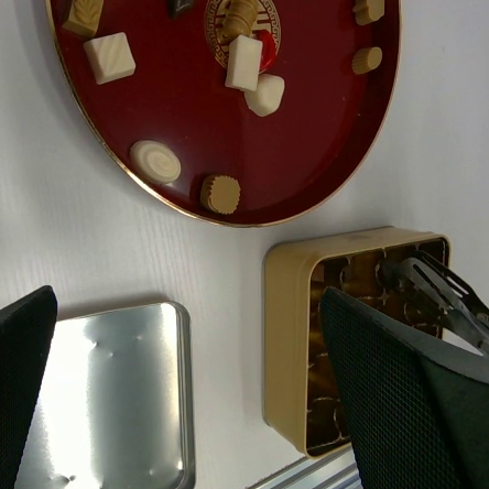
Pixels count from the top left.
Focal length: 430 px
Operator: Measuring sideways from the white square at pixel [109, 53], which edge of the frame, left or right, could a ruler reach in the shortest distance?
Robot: left
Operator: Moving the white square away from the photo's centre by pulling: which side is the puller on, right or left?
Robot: left
